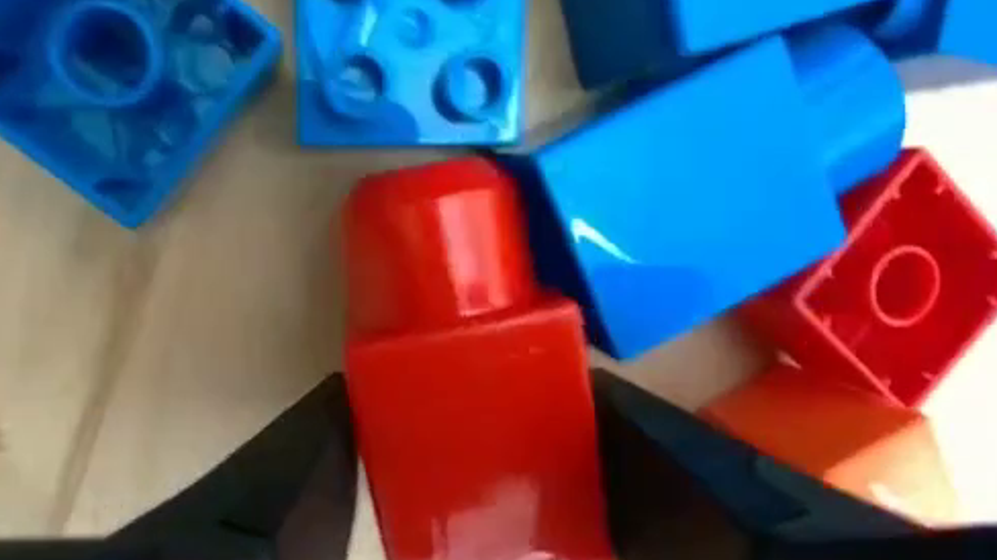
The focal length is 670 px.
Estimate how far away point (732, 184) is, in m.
0.092
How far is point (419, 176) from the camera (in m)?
0.090
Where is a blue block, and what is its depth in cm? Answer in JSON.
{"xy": [705, 193], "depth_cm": 9.2}
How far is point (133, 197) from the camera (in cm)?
9.0
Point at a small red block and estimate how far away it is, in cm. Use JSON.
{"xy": [472, 407], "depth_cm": 8.5}
